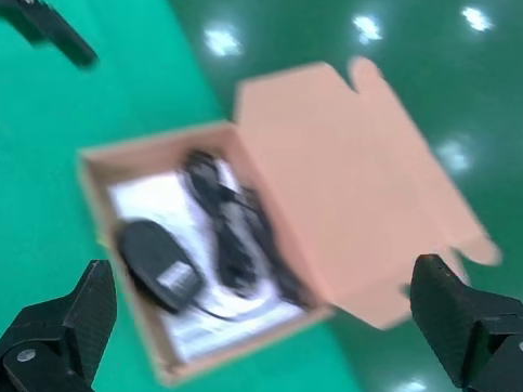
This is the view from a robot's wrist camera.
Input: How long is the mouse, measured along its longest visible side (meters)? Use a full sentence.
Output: Physically, the mouse is about 0.108 meters in length.
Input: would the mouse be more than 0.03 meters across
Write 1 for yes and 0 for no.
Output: 1
